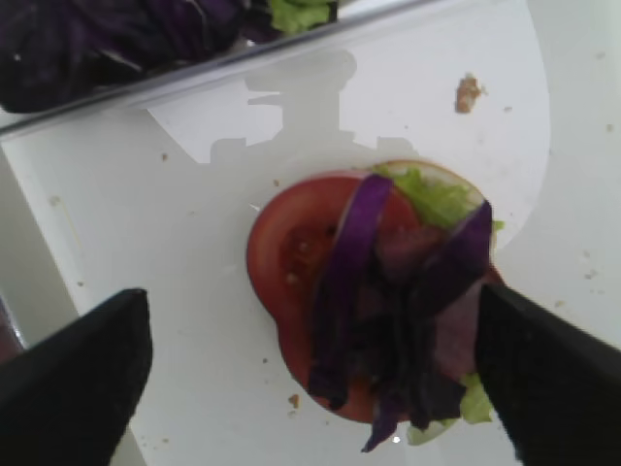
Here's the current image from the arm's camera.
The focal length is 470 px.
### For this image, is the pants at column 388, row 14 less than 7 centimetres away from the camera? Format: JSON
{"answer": null}

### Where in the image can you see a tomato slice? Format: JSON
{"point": [291, 251]}

